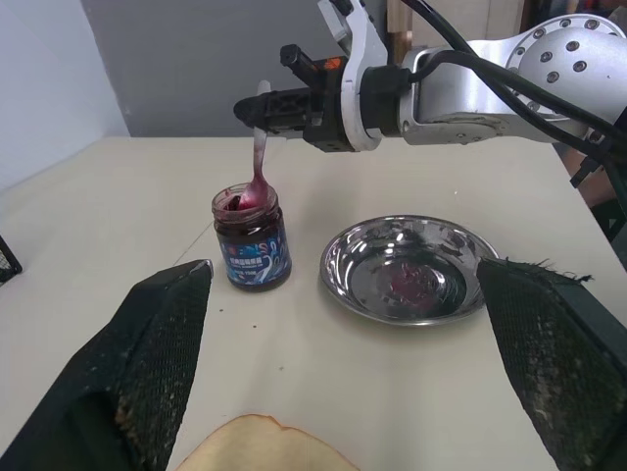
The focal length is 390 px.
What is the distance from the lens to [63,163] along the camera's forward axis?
69.2 centimetres

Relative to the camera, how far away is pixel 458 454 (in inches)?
8.21

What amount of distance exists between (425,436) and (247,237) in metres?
0.180

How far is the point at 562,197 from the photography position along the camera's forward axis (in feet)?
1.353

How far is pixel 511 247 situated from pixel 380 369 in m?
0.181

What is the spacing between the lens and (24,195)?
1.911 feet

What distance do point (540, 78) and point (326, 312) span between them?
0.687 ft

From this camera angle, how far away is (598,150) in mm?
194

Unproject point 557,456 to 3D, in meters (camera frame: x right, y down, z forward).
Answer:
(0.045, 0.040, 0.071)

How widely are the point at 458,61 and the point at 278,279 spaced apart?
0.213 meters

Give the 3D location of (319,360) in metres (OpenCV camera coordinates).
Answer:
(0.004, 0.085, 0.271)

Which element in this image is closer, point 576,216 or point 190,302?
point 190,302

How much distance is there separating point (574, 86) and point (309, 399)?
0.231 m

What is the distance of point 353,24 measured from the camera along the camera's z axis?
0.831 ft

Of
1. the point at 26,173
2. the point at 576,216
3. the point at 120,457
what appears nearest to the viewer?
the point at 120,457

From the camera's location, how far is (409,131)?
9.70 inches

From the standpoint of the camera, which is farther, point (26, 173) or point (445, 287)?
point (26, 173)

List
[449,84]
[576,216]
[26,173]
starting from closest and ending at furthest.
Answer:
[449,84] → [576,216] → [26,173]

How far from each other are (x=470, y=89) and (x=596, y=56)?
0.192ft

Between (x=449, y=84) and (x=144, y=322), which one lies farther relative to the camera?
(x=449, y=84)

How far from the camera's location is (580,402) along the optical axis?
6.4 cm

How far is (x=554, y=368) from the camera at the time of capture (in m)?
0.070

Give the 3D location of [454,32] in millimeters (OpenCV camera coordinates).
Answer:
(74, -110, 205)
